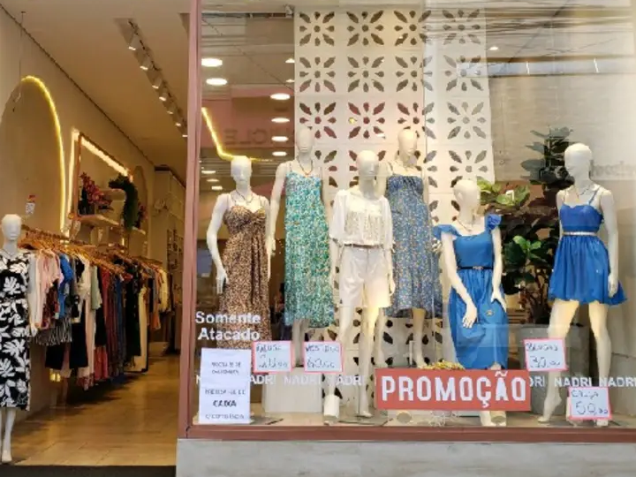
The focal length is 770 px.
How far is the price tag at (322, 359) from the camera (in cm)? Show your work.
Edges: (303, 357), (342, 357)
True size ≈ 22.9 cm
Size in the image = 342 - 303 = 39 px
Distance from the camera = focal length × true size / size in the image = 770 × 22.9 / 39 = 452.1 cm
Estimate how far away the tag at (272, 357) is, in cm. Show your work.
Edges: (252, 357), (292, 357)
True size ≈ 23.9 cm
Size in the image = 292 - 252 = 40 px
Distance from the camera = focal length × true size / size in the image = 770 × 23.9 / 40 = 460.1 cm
